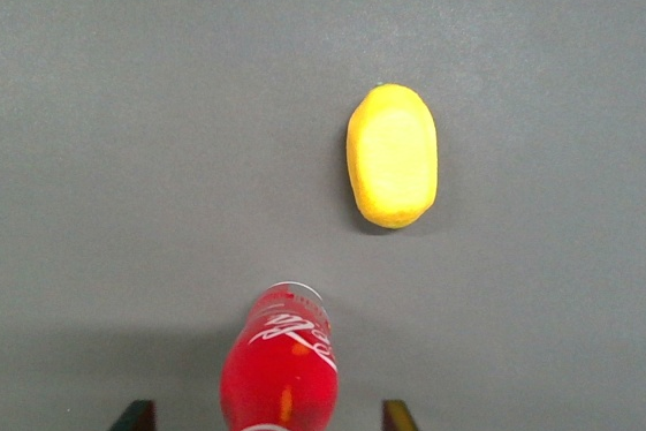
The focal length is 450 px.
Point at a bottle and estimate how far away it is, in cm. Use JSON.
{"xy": [279, 375], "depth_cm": 16.5}
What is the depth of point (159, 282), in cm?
29.8
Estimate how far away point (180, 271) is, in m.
0.296
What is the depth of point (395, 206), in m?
0.252
